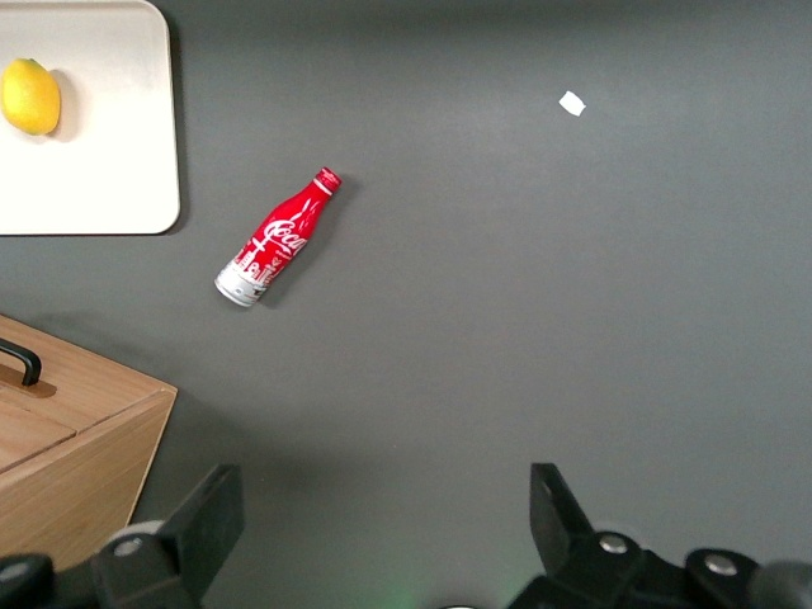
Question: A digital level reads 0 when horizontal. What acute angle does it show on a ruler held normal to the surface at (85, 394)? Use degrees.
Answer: 1 degree

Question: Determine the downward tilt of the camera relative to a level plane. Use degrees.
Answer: 84 degrees

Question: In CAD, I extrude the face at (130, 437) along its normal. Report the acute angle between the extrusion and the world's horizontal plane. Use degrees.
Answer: 1 degree

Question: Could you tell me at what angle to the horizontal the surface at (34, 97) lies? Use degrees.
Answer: 63 degrees

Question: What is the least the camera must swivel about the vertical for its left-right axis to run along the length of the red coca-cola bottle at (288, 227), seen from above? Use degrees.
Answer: 48 degrees

